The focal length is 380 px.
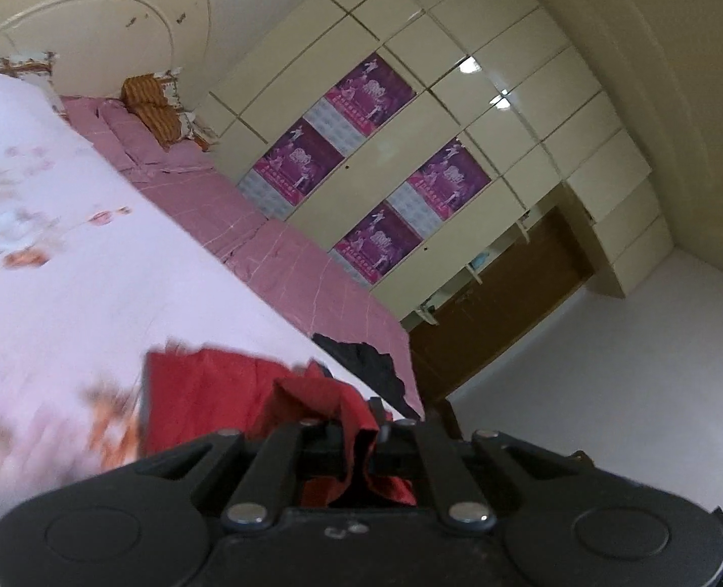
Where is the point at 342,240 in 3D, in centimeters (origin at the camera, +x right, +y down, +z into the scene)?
(-12.3, -34.3, 245.1)

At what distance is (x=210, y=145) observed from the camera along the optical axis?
80.51 inches

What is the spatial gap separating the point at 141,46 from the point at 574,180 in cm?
263.5

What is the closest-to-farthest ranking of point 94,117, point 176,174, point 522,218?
point 94,117 → point 176,174 → point 522,218

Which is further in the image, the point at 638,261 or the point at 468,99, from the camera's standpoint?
the point at 638,261

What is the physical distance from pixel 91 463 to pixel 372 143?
2281 millimetres

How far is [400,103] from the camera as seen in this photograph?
6.908 feet

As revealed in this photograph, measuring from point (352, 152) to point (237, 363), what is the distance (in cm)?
206.7

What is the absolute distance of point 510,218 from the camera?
95.38 inches

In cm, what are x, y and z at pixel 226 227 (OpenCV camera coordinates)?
(-52.2, -26.2, 139.4)

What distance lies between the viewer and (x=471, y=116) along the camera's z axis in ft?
7.003

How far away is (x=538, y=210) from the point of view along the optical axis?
281.5cm

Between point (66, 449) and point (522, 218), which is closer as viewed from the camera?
point (66, 449)

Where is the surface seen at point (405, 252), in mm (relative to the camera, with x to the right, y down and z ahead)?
(293, -275, 2510)

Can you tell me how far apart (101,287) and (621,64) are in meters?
2.708

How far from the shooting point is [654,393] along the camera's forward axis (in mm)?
1964

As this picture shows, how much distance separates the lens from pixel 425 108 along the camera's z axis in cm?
212.1

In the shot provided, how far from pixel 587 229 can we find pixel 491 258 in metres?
0.842

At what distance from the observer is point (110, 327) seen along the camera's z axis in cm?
28.7

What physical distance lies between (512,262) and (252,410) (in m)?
3.002

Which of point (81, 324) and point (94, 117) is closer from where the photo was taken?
point (81, 324)

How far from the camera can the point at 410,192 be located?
2.346 m

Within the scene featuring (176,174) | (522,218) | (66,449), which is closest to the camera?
(66,449)
